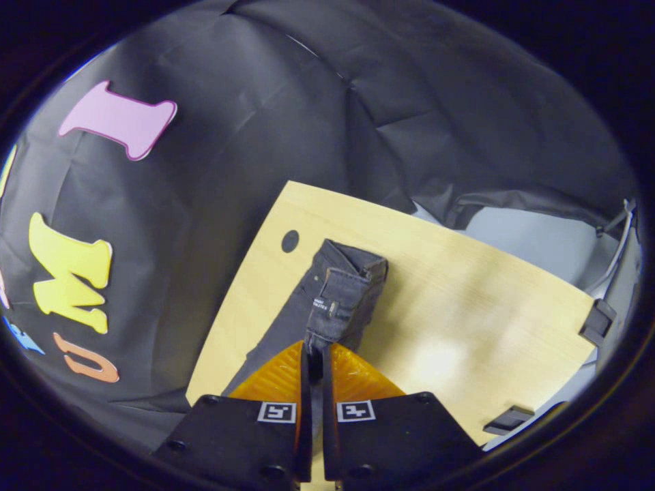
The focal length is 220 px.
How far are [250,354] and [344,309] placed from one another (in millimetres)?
415

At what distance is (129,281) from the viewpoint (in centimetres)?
36.2

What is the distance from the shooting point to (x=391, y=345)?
280 millimetres

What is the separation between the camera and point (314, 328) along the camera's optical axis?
5.70 inches

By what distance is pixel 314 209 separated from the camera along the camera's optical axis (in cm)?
48.3

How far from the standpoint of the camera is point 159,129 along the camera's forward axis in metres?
0.295

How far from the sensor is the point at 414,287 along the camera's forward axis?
294mm

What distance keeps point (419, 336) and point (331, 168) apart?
22.22 inches

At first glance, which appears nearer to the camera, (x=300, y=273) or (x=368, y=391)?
(x=368, y=391)

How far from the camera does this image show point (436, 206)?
961 mm

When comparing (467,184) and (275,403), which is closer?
(275,403)

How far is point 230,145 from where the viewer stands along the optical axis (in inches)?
17.38

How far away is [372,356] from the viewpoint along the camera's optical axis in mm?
289

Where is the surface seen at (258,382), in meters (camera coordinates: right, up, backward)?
(-0.030, -0.070, -0.077)

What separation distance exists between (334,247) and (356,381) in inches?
11.77

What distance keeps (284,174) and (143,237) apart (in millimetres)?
422

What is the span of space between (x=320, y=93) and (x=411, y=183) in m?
0.623

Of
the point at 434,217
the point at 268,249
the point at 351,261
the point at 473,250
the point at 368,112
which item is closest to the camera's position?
the point at 473,250

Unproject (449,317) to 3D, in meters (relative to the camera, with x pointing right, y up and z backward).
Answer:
(0.166, -0.108, -0.247)

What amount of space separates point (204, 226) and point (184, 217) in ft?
0.200

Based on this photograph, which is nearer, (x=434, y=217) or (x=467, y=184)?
(x=467, y=184)

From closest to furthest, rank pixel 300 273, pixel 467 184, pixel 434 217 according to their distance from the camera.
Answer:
pixel 300 273 < pixel 467 184 < pixel 434 217

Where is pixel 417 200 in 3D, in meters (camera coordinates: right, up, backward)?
(0.453, 0.258, -1.004)
